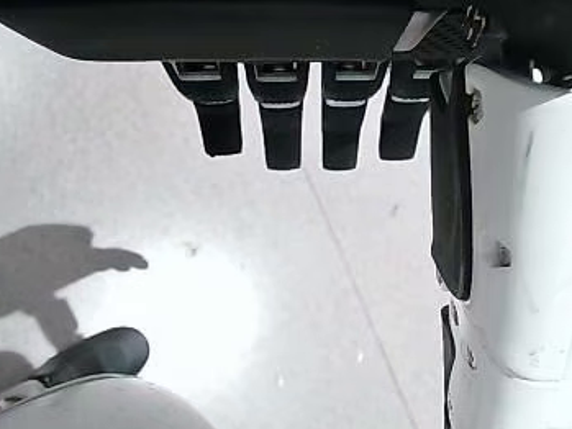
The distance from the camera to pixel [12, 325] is 717 mm.
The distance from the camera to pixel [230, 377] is 780 mm.
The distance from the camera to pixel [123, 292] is 749 mm.
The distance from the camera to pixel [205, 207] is 777 mm.
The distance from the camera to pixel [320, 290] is 815 mm.
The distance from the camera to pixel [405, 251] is 851 mm.
